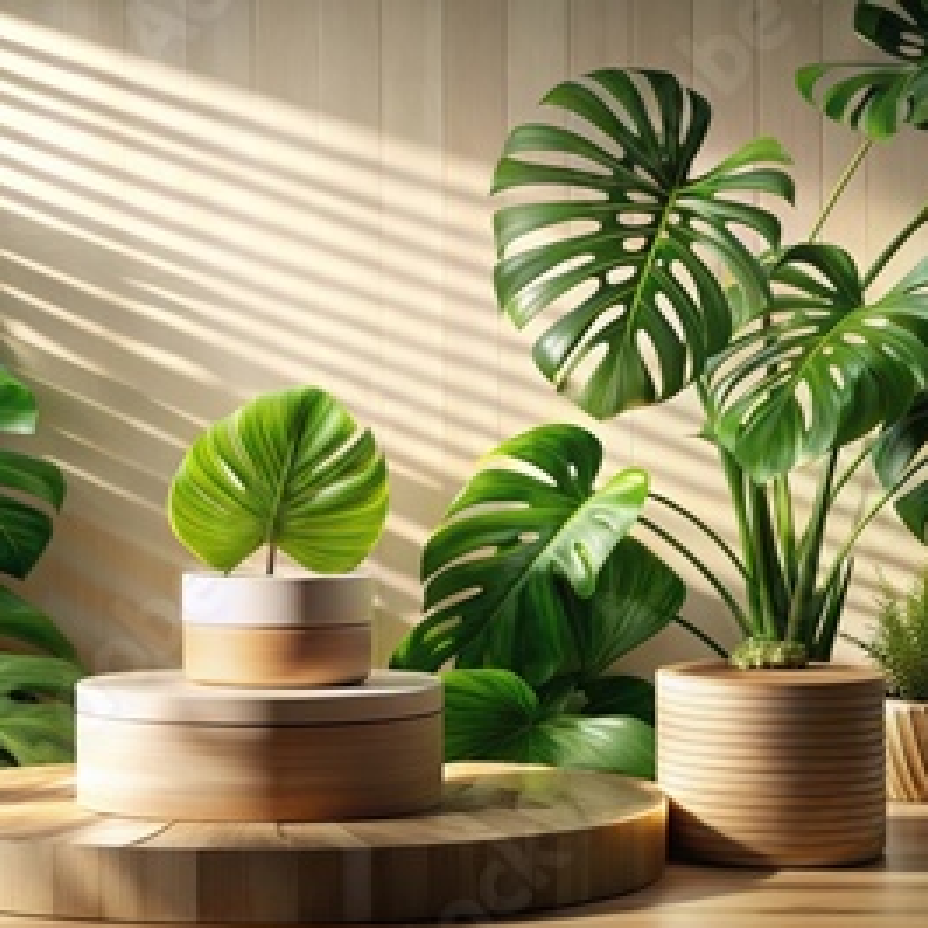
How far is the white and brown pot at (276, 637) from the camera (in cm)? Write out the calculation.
Edge pixels: (181, 628), (370, 632)
Actual span: about 36.6 cm
Apparent span = sqrt((370 - 181)^2 + (632 - 628)^2) = 189 px
Focal length: about 2310 px
Depth = focal length * actual span / apparent span = 2310 * 36.6 / 189 = 447.3 cm
